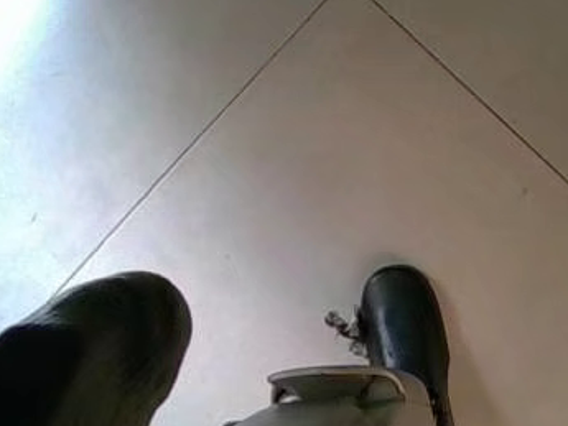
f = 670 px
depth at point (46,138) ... 69.5 cm
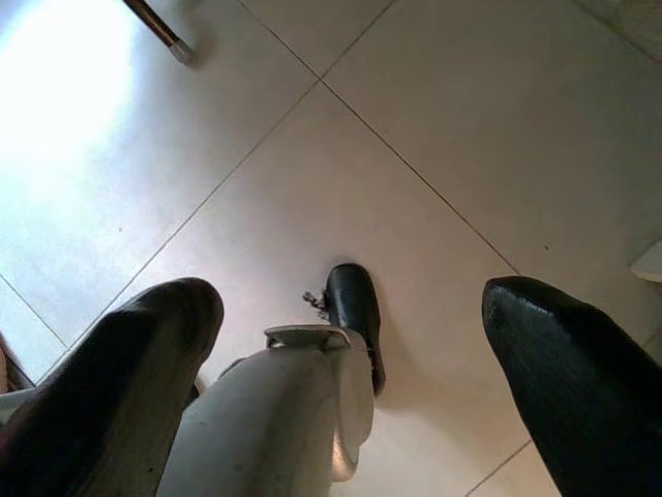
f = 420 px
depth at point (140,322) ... 6.9 cm
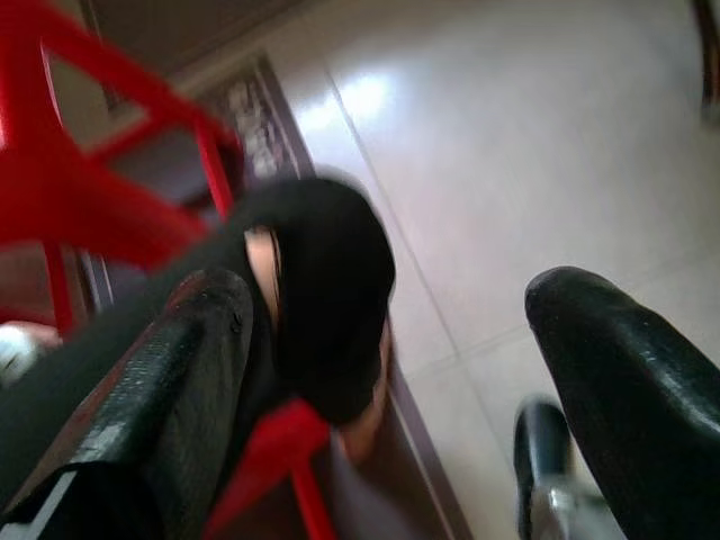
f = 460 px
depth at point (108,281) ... 84.3 cm
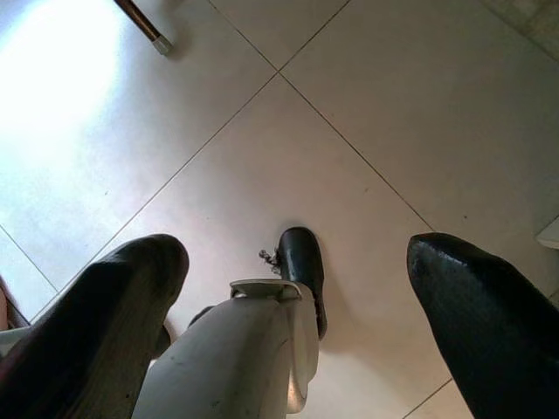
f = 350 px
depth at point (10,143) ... 69.7 cm
